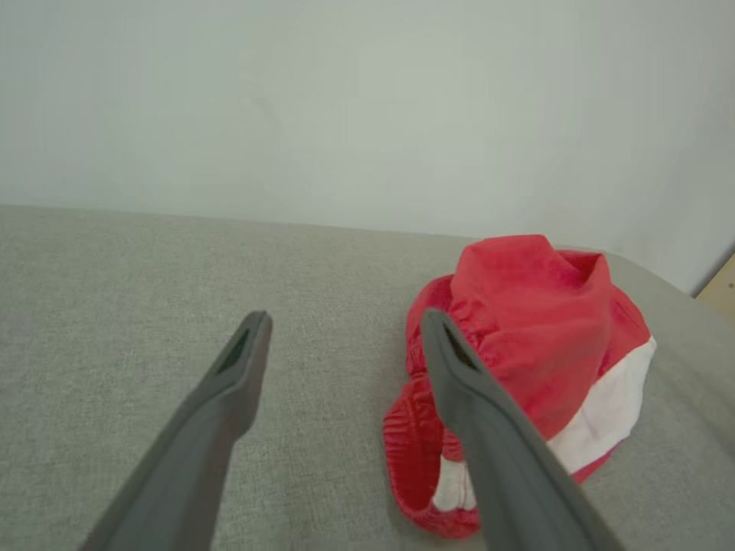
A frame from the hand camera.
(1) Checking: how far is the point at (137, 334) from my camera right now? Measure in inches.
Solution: The depth is 7.7 inches.
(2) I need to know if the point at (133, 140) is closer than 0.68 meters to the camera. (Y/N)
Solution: Y
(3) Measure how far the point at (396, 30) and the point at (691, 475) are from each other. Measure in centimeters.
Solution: The distance is about 54.1 centimeters.
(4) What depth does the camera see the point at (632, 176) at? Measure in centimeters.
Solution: 83.9 centimeters, roughly.
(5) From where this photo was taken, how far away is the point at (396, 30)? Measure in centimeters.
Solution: Around 49.7 centimeters.
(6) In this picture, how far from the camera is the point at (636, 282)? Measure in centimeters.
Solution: Close to 54.0 centimeters.
